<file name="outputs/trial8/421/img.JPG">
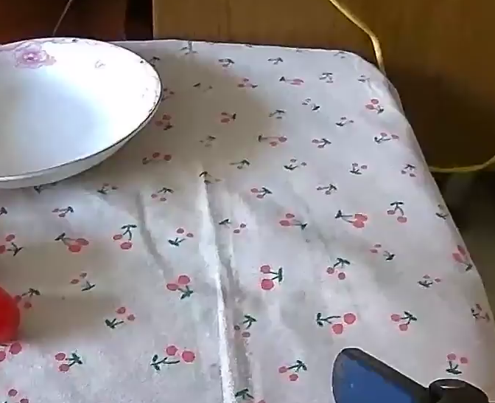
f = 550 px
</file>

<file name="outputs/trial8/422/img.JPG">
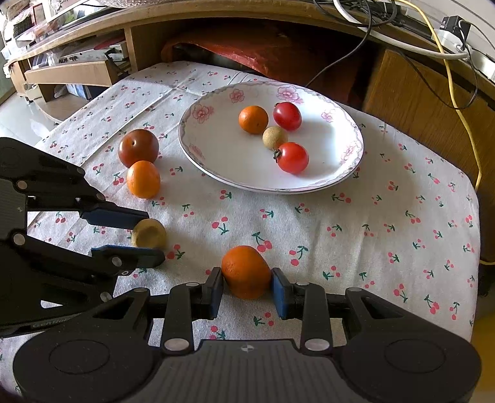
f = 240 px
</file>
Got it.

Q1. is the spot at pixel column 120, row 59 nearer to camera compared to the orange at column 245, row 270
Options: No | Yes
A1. No

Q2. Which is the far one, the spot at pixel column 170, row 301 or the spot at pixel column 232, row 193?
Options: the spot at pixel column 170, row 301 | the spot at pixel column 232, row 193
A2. the spot at pixel column 232, row 193

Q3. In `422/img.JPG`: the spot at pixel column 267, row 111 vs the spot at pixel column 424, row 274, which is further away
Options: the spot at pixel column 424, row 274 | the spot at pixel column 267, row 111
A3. the spot at pixel column 267, row 111

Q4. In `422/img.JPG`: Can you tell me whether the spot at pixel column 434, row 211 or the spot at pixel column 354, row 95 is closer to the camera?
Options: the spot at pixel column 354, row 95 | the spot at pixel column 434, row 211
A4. the spot at pixel column 434, row 211

